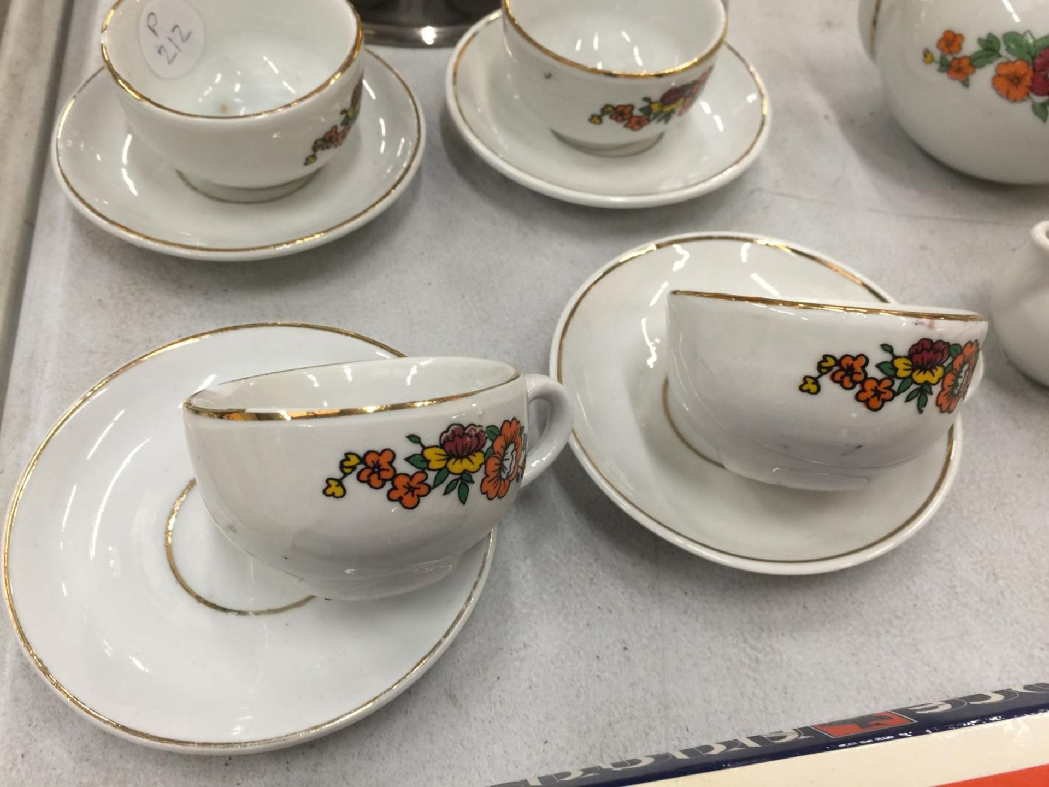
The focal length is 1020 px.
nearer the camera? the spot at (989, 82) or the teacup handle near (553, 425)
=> the teacup handle near (553, 425)
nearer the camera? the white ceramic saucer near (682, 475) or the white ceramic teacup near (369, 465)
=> the white ceramic teacup
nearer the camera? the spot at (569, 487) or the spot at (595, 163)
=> the spot at (569, 487)
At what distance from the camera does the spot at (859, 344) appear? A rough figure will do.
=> about 0.21m
